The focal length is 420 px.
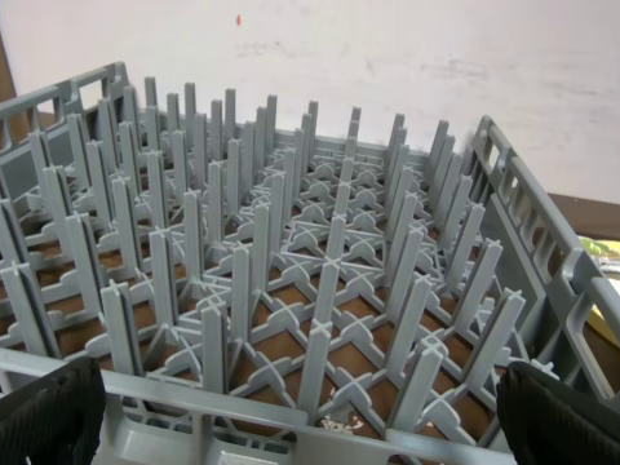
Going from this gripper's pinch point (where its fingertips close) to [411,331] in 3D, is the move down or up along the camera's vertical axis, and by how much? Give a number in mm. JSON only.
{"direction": "down", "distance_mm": 28}

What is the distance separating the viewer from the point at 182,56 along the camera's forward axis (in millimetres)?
572

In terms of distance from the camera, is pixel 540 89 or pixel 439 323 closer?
pixel 439 323

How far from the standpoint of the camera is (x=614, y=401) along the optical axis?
22.0 cm

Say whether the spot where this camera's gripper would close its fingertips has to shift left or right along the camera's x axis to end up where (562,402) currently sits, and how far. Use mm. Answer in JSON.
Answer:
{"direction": "right", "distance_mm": 48}

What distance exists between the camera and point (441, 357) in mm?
198

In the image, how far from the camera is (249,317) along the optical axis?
0.284 metres

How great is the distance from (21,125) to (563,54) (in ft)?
2.000

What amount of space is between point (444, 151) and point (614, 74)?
225mm

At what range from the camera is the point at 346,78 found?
55.6 cm

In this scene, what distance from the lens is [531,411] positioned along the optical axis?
8.3cm

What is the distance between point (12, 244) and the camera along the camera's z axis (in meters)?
0.274

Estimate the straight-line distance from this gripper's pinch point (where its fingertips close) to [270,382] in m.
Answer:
0.189

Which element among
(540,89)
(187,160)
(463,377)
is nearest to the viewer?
(463,377)

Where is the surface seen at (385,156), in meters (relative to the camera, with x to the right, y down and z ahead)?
(0.103, -0.104, 0.578)

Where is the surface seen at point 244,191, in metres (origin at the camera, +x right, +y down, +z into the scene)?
(-0.072, -0.045, 0.465)

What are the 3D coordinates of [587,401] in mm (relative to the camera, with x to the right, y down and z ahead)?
(48, 29, 73)

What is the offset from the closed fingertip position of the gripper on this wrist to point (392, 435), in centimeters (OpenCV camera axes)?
(3.2, 4.0, 5.7)

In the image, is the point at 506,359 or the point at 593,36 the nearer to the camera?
the point at 506,359

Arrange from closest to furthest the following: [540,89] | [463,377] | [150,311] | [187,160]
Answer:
[463,377] → [150,311] → [187,160] → [540,89]

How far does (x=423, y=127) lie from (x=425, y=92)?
47 millimetres

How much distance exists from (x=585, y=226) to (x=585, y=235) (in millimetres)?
24

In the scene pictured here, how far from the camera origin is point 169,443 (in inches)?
6.80

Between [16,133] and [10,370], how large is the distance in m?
0.334

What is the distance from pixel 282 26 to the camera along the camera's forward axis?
21.05 inches

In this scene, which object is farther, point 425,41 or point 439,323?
point 425,41

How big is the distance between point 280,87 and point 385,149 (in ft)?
0.549
